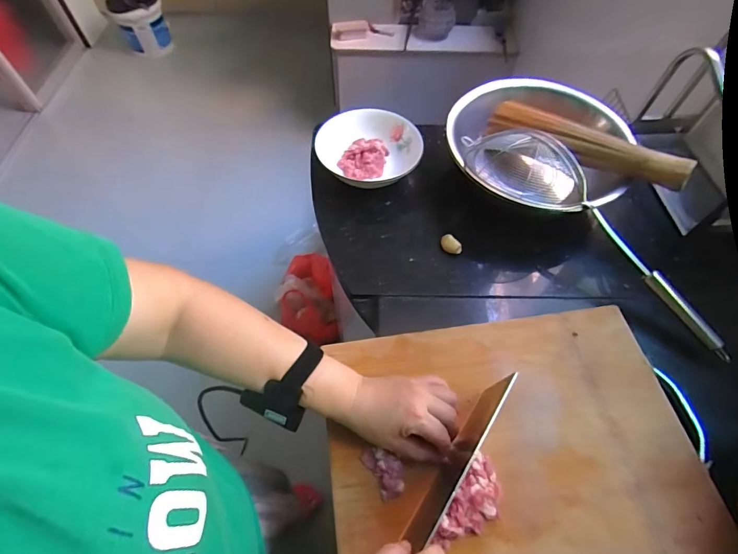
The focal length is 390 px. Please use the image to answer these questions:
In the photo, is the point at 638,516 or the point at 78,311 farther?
the point at 638,516

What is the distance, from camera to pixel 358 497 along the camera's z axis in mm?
411

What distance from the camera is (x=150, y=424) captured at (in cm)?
22.4

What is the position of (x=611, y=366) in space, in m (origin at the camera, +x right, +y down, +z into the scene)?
(0.297, 0.110, 0.484)

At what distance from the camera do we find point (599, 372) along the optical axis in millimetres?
480

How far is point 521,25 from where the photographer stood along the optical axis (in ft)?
4.893

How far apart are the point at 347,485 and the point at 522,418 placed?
21.0 cm

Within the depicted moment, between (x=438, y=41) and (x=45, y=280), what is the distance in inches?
64.80

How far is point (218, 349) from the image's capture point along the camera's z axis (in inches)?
14.43

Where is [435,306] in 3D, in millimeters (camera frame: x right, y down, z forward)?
(91, 41, 544)

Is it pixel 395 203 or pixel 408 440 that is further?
pixel 395 203

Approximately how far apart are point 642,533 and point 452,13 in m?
1.635

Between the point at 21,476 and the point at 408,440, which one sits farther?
the point at 408,440

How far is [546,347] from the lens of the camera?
1.619 feet

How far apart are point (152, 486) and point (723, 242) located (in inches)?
28.39

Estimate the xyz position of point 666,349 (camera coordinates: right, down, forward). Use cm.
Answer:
(40.2, 9.8, 53.4)

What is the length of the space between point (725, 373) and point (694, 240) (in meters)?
0.193

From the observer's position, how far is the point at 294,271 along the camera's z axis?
145.9 cm

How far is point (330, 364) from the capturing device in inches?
16.21

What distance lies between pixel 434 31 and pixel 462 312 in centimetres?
137.8

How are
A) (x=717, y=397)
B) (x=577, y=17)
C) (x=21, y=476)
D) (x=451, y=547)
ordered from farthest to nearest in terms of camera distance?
(x=577, y=17) > (x=717, y=397) > (x=451, y=547) > (x=21, y=476)

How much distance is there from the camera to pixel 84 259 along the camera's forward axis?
260 millimetres

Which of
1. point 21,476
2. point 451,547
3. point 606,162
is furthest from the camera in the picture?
point 606,162
